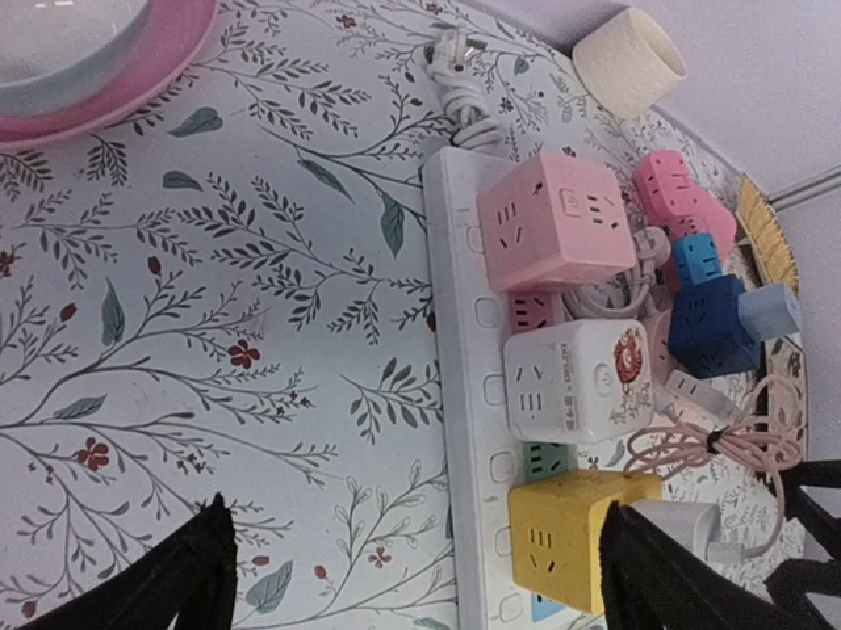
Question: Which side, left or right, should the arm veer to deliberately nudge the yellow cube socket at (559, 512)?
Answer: Right

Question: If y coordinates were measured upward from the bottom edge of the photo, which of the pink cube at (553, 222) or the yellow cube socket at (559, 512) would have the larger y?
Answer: The pink cube

